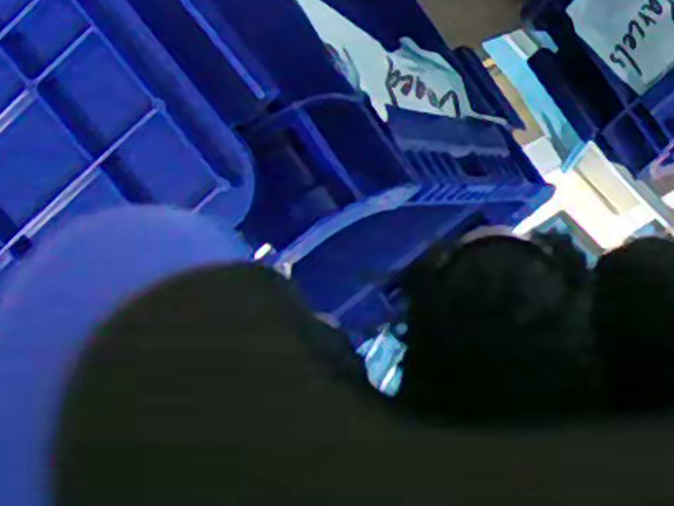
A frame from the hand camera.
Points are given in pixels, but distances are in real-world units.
> How far from the spot at pixel [291, 220] is the spot at pixel [336, 119]?
Around 3.8 cm.
> what's the real distance the spot at pixel [113, 70] to the spot at pixel [357, 128]
It's about 7.1 cm.
> At what distance from the camera does the spot at pixel [336, 119] appear?
I'd say 30.7 cm.
> Work out how far the spot at pixel [357, 128] is from the camera's viewpoint.
Somewhere near 30.9 cm.
> Is the spot at pixel [631, 32] more in the foreground than the spot at pixel [113, 70]?
No.
> Is the separation between the spot at pixel [184, 154] and the camera under 20 cm?
No.
> how far away is the spot at pixel [96, 152] from the camera in this shot
Looks like 29.8 cm.
> the depth at the spot at pixel [291, 220]?
That's 29.3 cm.
